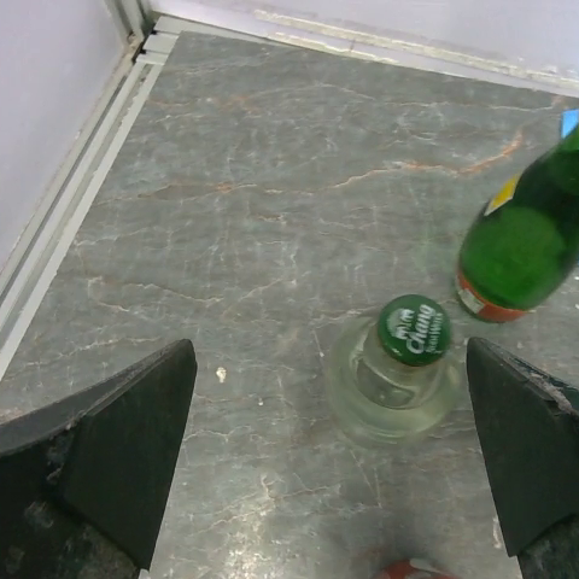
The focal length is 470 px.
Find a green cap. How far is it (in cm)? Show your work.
Pixel: (411, 332)
Endpoints: (376, 330), (450, 330)
Span in the image = 450 − 376 = 74 px
Actual span ≈ 2.6 cm
Depth = focal length × actual span ÷ span in the image = 470 × 2.6 ÷ 74 = 16.5 cm
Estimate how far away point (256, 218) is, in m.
0.378
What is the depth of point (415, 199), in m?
0.388
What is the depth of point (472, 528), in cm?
28.9
